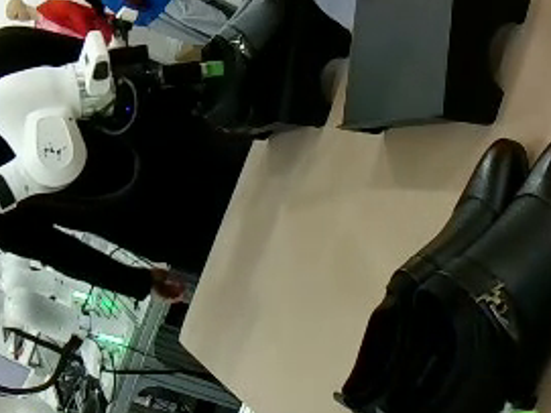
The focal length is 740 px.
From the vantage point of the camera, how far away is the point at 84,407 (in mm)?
2437

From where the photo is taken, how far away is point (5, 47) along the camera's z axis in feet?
4.476

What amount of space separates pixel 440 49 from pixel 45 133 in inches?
21.95

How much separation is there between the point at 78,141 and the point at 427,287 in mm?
656

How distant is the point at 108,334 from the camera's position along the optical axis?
2.361 m

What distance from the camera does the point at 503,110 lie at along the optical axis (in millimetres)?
691

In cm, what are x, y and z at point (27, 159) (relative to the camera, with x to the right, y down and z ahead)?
(-34.6, -6.7, 99.0)

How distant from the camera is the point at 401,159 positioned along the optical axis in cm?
83.5

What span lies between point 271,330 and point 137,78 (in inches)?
16.52

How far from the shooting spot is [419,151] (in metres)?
0.806

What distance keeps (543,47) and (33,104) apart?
683 mm

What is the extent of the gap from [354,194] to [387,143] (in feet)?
0.247

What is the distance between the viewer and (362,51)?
2.736 ft

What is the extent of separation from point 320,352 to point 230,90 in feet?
1.381

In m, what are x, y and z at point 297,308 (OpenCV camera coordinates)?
(0.029, 0.129, 0.931)

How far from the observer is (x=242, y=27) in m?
1.066

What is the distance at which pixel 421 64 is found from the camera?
28.22 inches

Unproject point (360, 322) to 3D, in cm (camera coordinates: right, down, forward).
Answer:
(9.1, 12.3, 77.7)
